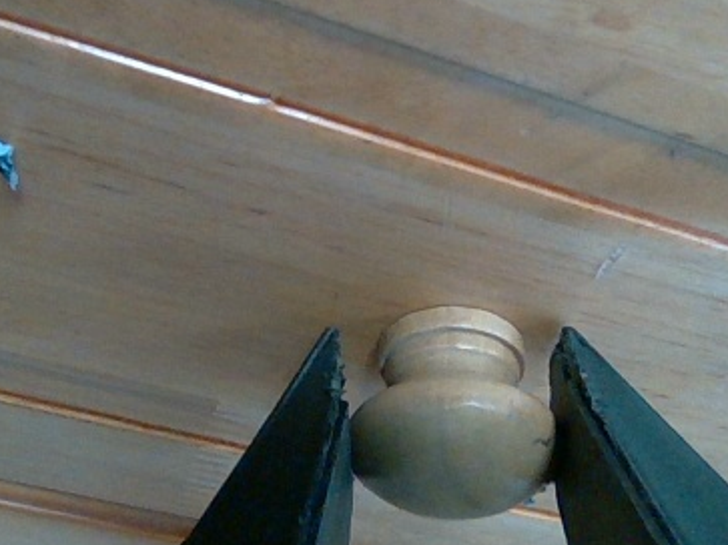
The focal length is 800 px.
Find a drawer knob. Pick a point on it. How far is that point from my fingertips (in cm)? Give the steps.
Where the fingertips would meet: pixel (427, 353), depth ≈ 10.0 cm
Drawer knob: pixel (454, 435), depth ≈ 8.5 cm
Forward = object depth − fingertip depth = 8.5 − 10.0 = -1.5 cm
Right of the fingertips ≈ 0.2 cm
Down from the fingertips ≈ 0.6 cm
Straight-line distance = √(forward² + right² + down²) = √((-1.5)² + 0.2² + 0.6²) = 1.6 cm
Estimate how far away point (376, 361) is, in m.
0.105
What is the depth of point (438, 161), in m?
0.080
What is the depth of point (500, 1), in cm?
6.7
